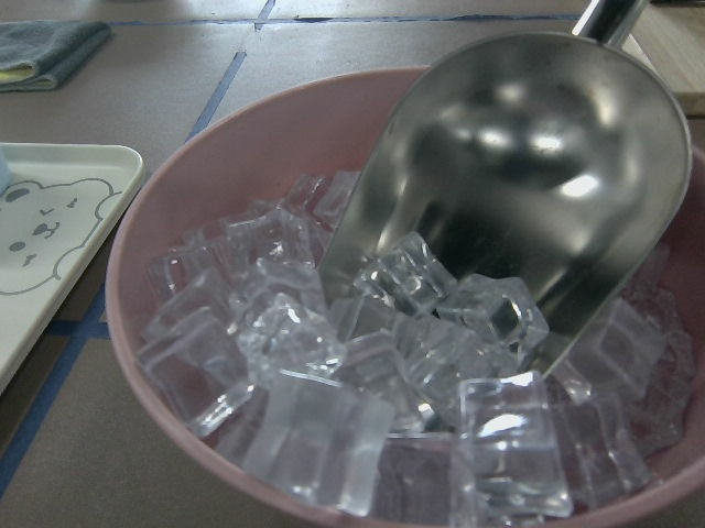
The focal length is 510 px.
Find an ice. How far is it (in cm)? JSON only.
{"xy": [316, 446], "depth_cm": 13.1}
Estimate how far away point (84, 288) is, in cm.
28.3
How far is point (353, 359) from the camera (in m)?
0.164
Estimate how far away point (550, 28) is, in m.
0.476
